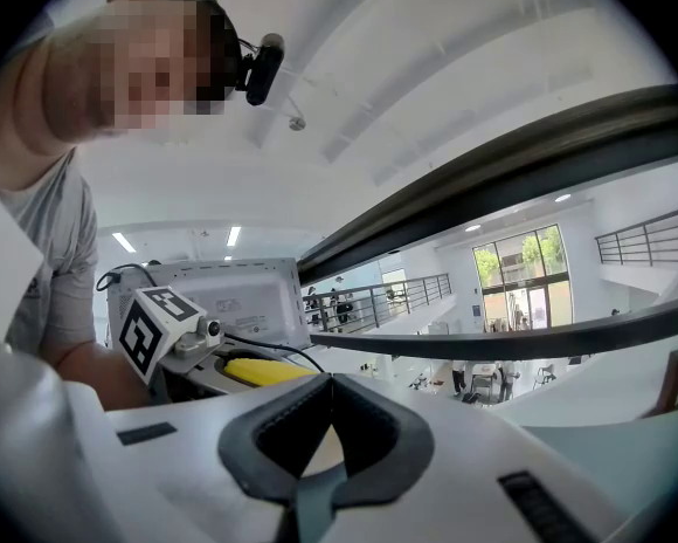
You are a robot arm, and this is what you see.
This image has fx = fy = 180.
Say the depth of point [449, 330]. No need to be exact. Say it as you would aloud.
Answer:
six hundred eight centimetres
Looking at this photo, is point [241, 126] farther from the camera than point [360, 191]? Write 1 for yes and 0 for no.
Answer:
0
What depth does the camera see point [359, 158] at? No need to be exact. Say it as you would aloud.
Answer:
three hundred thirty-seven centimetres
distance camera point [232, 153]
No need to be exact. Say it as you would aloud.
Answer:
two hundred fifteen centimetres
